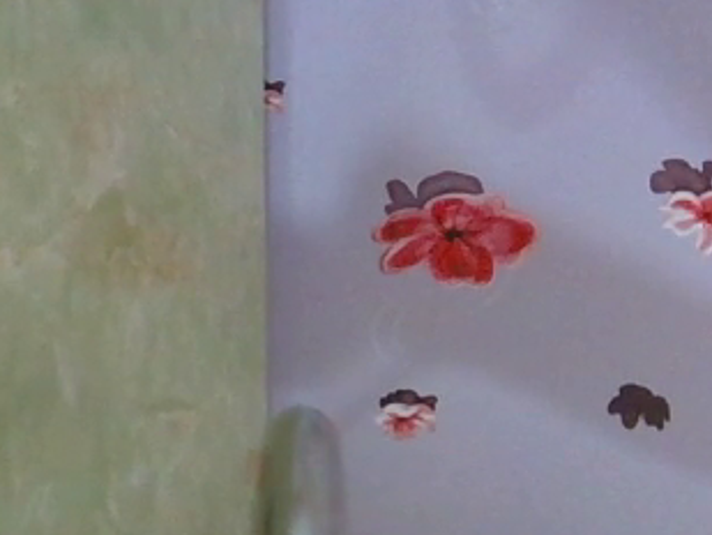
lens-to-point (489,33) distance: 27.9 in
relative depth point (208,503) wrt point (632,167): -8.0 in
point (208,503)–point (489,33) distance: 16.6 in
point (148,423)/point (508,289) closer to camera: point (148,423)
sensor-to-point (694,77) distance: 27.1 in
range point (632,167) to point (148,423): 17.3 in
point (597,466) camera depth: 26.0 in
